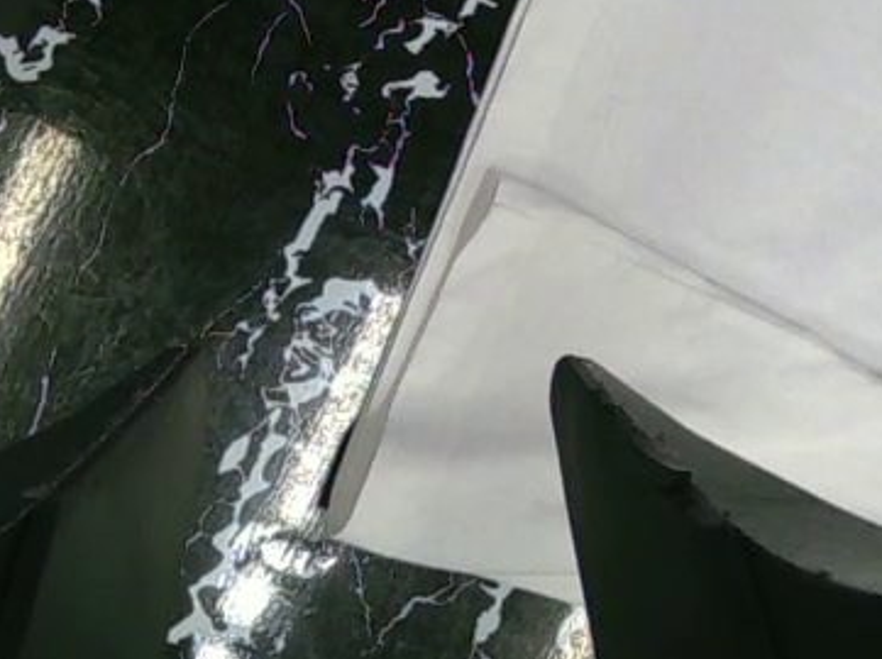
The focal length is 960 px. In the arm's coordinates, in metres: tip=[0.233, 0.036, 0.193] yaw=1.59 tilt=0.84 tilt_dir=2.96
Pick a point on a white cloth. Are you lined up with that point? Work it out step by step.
White cloth: pixel (824, 13)
Spot straight below the gripper: (271, 286)
Offset right in the image: about 0.210 m
Offset up in the image: about 0.105 m
Image right, in the arm's axes = (cos(yaw), sin(yaw)) = (cos(1.59), sin(1.59)) = (-0.019, 1.000)
Image up, in the arm's axes = (-sin(yaw), cos(yaw)) = (-1.000, -0.019)
Move = offset right * image right + offset up * image up = 0.210 * (-0.019, 1.000) + 0.105 * (-1.000, -0.019) = (-0.109, 0.208) m
New position = tip + move = (0.233, 0.036) + (-0.109, 0.208) = (0.124, 0.244) m
Length of the move = sqrt((-0.109)^2 + 0.208^2) = 0.235 m
Lined up (within 0.02 m)? 0.235 >= 0.02, so no
